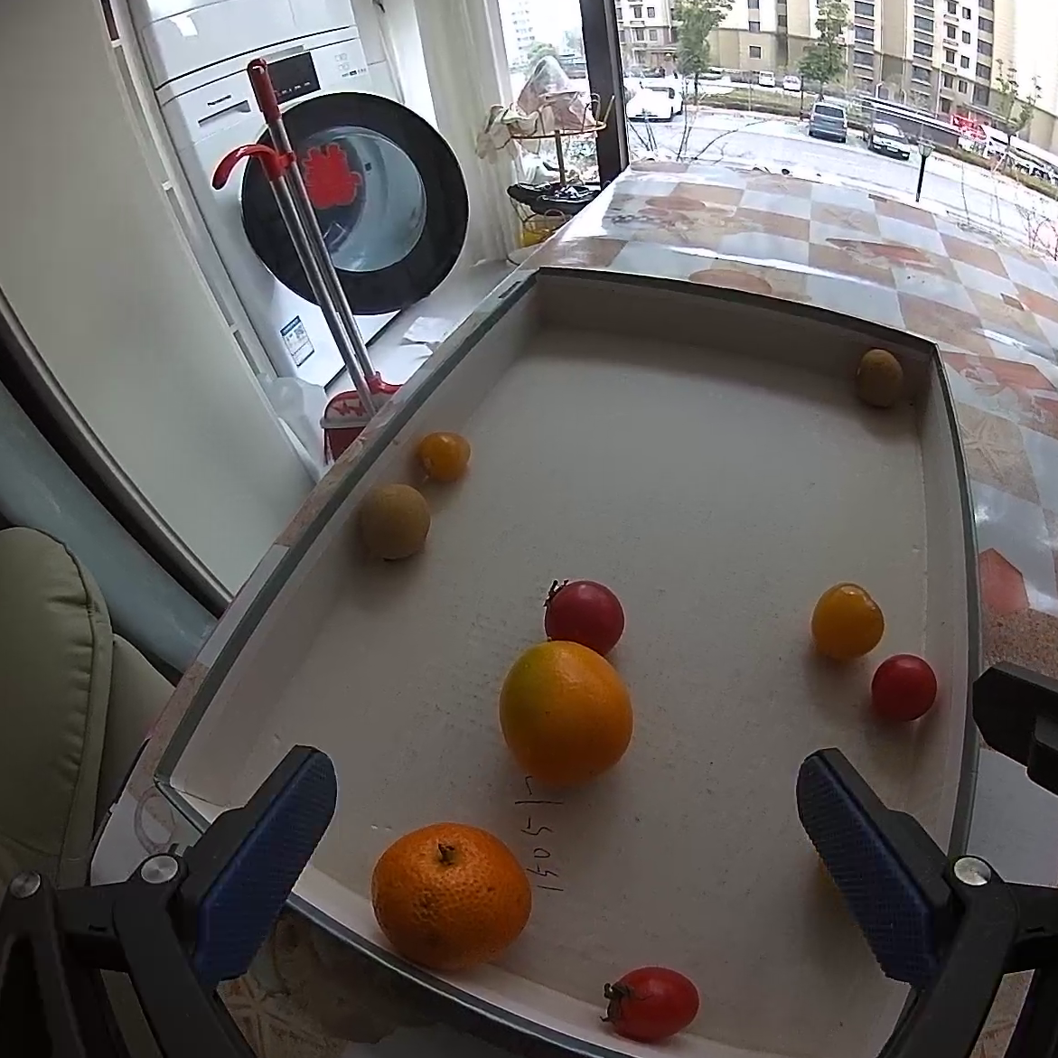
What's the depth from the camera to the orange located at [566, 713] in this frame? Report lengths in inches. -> 5.1 in or so.
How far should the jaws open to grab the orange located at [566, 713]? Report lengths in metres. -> About 0.032 m, judging by the image.
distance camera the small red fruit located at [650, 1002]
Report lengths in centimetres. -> It's roughly 10.1 cm from the lens.
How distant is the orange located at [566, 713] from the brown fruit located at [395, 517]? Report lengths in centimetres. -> Around 10.1 cm.
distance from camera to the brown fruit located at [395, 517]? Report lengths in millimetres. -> Maybe 189 mm.
